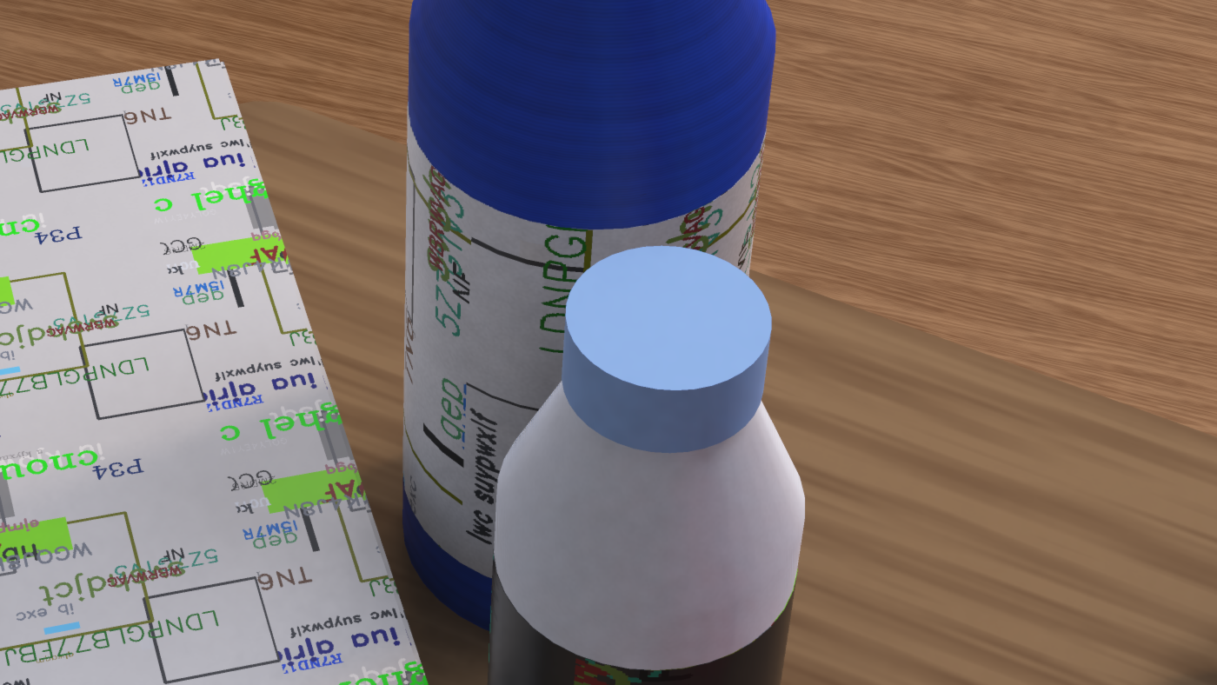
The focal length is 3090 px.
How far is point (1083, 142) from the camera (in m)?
2.123
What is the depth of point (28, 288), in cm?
58.8
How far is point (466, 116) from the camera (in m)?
0.489
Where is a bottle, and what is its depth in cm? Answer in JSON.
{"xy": [649, 490], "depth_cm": 45.2}
